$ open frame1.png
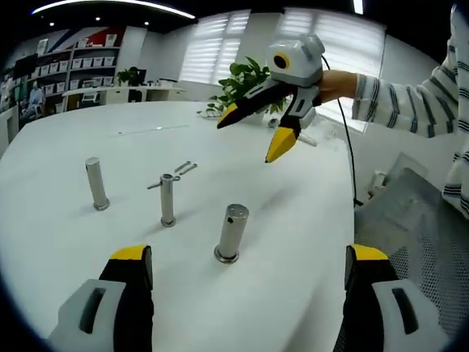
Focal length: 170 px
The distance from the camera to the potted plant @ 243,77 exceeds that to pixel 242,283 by 0.677 m.
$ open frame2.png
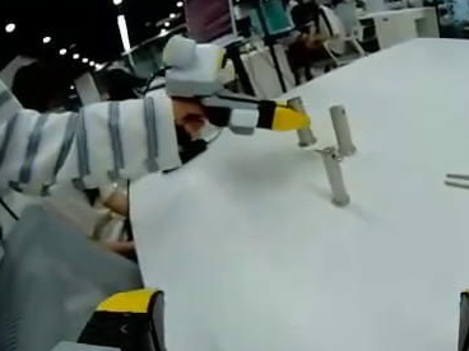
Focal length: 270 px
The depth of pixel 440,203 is 0.196 m.
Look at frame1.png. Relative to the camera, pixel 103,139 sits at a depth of 0.344 m.
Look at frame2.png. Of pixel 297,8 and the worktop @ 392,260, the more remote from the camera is pixel 297,8.
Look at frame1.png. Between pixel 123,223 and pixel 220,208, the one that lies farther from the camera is pixel 220,208.
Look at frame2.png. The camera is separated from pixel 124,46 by 4.696 m.
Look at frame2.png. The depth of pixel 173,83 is 0.304 m.
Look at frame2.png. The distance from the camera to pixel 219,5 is 0.682 m.
